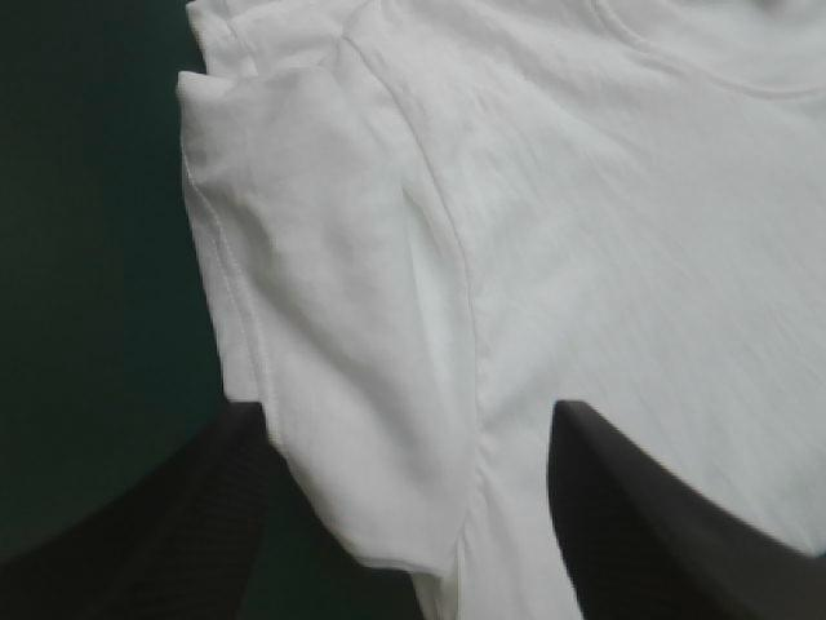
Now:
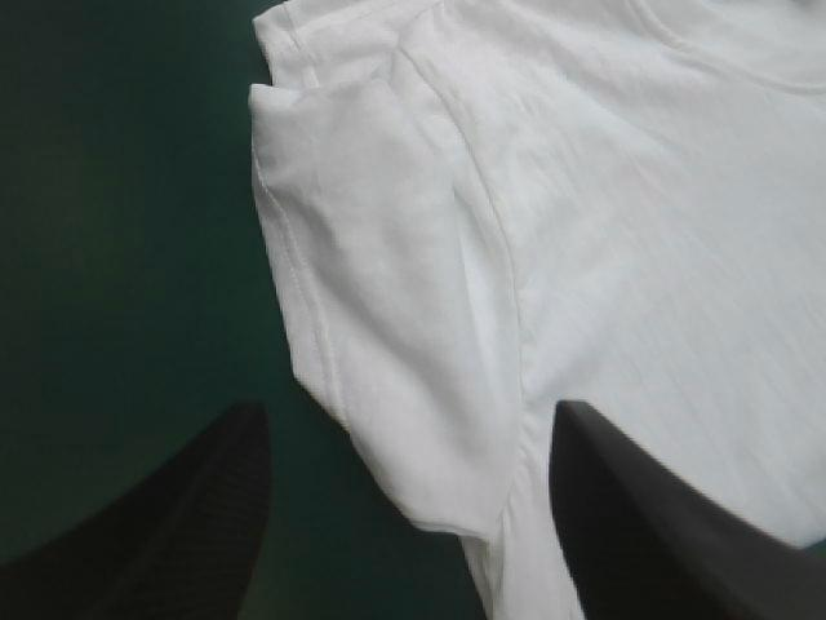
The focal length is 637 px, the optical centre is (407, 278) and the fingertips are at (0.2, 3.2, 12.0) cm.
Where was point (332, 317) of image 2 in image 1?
[269, 329]
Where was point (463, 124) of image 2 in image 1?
[414, 120]
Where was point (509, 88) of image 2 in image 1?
[463, 84]
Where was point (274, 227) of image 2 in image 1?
[205, 231]
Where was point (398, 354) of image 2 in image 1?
[341, 370]
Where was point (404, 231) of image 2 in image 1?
[349, 233]
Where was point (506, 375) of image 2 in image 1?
[460, 391]
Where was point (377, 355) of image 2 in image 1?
[318, 371]
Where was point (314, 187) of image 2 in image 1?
[248, 185]
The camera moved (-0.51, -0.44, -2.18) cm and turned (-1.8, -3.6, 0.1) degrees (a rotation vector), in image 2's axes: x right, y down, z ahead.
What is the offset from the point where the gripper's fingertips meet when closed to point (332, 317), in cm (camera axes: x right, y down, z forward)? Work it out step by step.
Same point in image 1: (269, 329)
Lens distortion: small
Without the rotation = (269, 329) rotated by (1.8, 3.6, -0.1) degrees = (311, 309)
Disparity in x = 311 - 332 = -21 px
Pixels from centre = 311 - 407 = -96 px
Depth = (focal length * move right - pixels from centre * move ahead) / disparity = (637 * (-0.51) - (-96) * (-2.18)) / (-21) = (-324.87 - 209.28) / (-21) = -534.15 / (-21) = 25.4 cm
Right of the camera = (x - centre x) * depth / focal length = (332 - 407) * 25.4 / 637 = -3.0 cm
Down from the camera = (y - centre y) * depth / focal length = (317 - 278) * 25.4 / 637 = 1.6 cm
Offset = (right, down, depth) - fingertips = (-3.0, 1.6, 25.4) - (0.2, 3.2, 12.0) = (-3.2, -1.6, 13.4) cm
Between the fingers? no
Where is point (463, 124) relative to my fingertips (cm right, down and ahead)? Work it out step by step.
Same point in image 1: (414, 120)
Lens distortion: small
Without the rotation = (414, 120) rotated by (1.8, 3.6, -0.1) degrees = (454, 98)
Disparity in y = 98 - 124 = -26 px
Pixels from centre = 98 - 278 = -180 px
Depth = (focal length * move down - pixels from centre * move ahead) / disparity = (637 * (-0.44) - (-180) * (-2.18)) / (-26) = (-280.28 - 392.4) / (-26) = -672.68 / (-26) = 25.9 cm
Right of the camera = (x - centre x) * depth / focal length = (463 - 407) * 25.9 / 637 = 2.3 cm
Down from the camera = (y - centre y) * depth / focal length = (124 - 278) * 25.9 / 637 = -6.3 cm
Offset = (right, down, depth) - fingertips = (2.3, -6.3, 25.9) - (0.2, 3.2, 12.0) = (2.1, -9.5, 13.9) cm
Between the fingers? no
